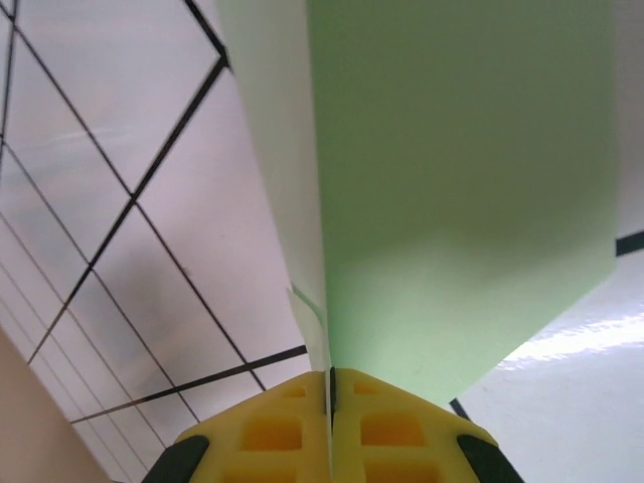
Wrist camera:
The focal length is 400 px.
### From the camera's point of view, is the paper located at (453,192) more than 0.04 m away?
Yes.

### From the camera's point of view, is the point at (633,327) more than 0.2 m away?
No.

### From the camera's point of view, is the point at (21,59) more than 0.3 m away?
No.

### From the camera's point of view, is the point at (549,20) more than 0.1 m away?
No.

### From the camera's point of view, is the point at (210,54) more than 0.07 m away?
Yes.

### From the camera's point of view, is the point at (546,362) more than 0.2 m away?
No.

